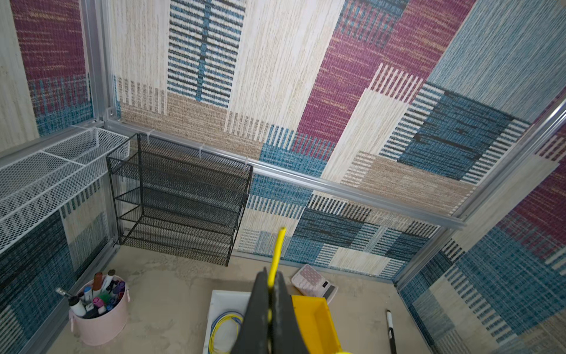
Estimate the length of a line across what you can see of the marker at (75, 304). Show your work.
True span ≈ 4.8 cm
Opposite edges: (71, 297), (83, 316)
Span in the image = √((83 − 71)² + (316 − 297)²) = 22 px
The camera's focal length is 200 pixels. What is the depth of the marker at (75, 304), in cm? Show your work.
Depth = focal length × true span / span in the image = 200 × 4.8 / 22 = 43.6 cm
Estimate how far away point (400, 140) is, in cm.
59.3
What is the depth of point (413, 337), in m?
0.717
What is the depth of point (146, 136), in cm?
53.5
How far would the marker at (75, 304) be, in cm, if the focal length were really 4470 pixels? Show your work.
Depth = focal length × true span / span in the image = 4470 × 4.8 / 22 = 975.3 cm
